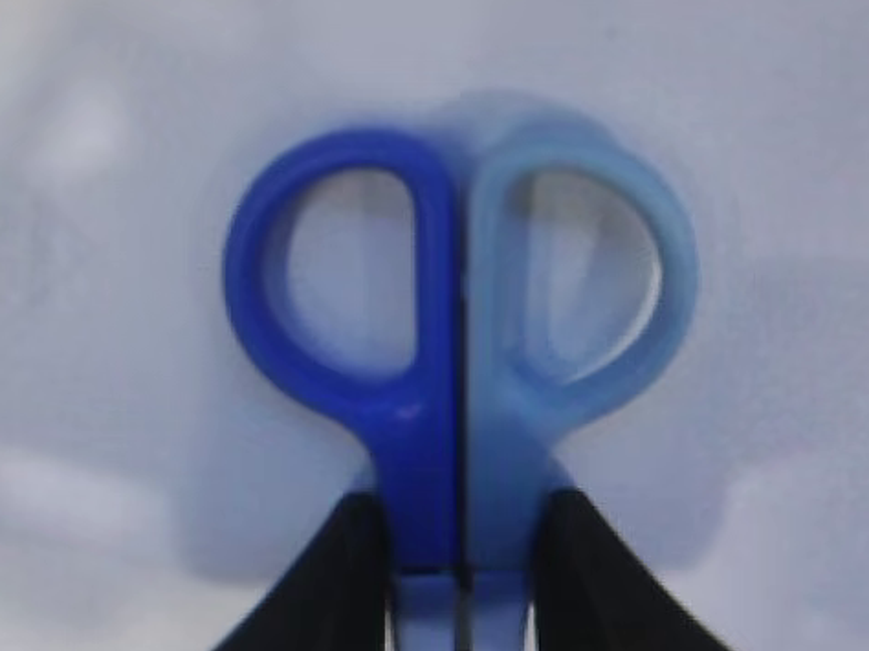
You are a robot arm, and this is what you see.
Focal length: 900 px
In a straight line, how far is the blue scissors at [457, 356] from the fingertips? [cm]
3
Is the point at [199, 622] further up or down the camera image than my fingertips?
down
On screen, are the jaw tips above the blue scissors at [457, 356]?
no
